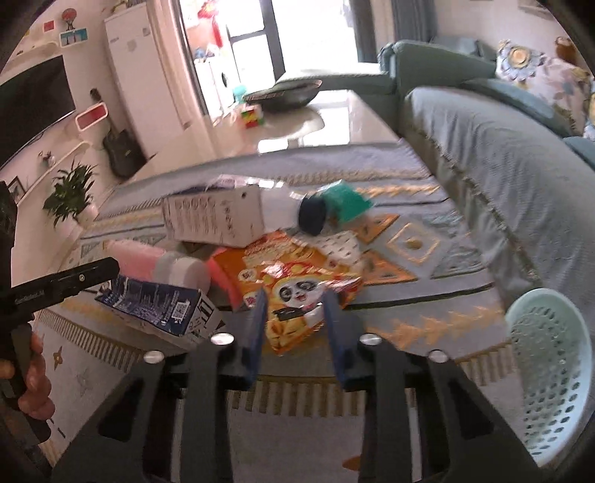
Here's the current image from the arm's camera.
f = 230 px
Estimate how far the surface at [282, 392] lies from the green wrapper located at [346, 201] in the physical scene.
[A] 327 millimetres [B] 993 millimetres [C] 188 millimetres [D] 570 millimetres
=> C
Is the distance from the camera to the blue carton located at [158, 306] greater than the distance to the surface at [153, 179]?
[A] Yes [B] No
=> B
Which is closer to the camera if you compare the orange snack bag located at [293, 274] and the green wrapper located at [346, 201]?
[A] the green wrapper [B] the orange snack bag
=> B
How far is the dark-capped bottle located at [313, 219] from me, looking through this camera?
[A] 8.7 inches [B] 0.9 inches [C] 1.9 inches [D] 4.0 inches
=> A
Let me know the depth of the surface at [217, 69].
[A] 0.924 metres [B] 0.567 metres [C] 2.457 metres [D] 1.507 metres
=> C
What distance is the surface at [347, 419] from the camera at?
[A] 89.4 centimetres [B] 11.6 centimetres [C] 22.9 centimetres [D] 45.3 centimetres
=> B
